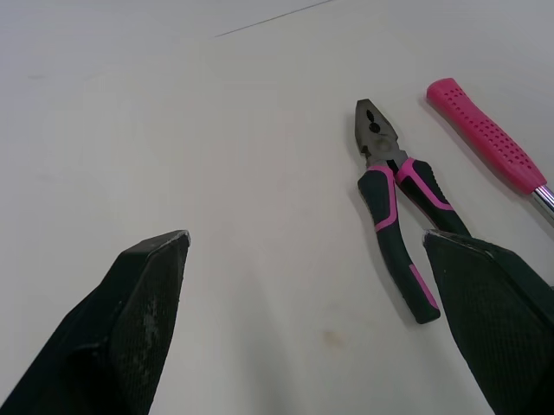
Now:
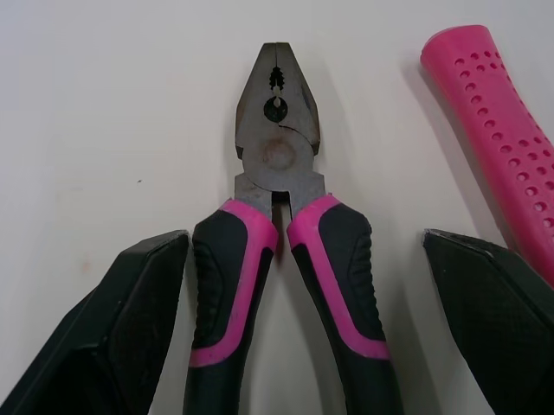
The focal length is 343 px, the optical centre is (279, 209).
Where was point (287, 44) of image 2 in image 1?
[368, 99]
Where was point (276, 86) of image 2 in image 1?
[371, 118]
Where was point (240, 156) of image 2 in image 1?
[364, 151]
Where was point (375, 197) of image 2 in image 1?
[424, 159]
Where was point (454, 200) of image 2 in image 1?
[459, 153]
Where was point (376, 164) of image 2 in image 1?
[420, 146]
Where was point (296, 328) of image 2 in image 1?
[411, 217]
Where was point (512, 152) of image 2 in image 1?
[479, 127]
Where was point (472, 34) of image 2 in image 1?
[447, 82]
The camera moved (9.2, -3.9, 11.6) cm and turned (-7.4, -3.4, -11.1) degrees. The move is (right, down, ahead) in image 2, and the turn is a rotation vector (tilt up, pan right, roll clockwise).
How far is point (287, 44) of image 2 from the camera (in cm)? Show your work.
Same point in image 1: (368, 99)
Lens distortion: small
With the camera's turn undone = (368, 99) rotated by (7.4, 3.4, 11.1) degrees = (420, 68)
Disparity in x = 420 - 287 = 133 px
Pixels from centre = 420 - 279 = 141 px
Depth = (focal length · move right - pixels from centre · move ahead) / disparity = (343 · 9.2 - 141 · 11.6) / 133 = (3155.6 - 1635.6) / 133 = 1520 / 133 = 11.4 cm
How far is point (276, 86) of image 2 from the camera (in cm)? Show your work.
Same point in image 1: (371, 118)
Lens distortion: small
With the camera's turn undone = (371, 118) rotated by (7.4, 3.4, 11.1) degrees = (419, 90)
Disparity in x = 419 - 276 = 143 px
Pixels from centre = 419 - 279 = 140 px
Depth = (focal length · move right - pixels from centre · move ahead) / disparity = (343 · 9.2 - 140 · 11.6) / 143 = (3155.6 - 1624) / 143 = 1531.6 / 143 = 10.7 cm
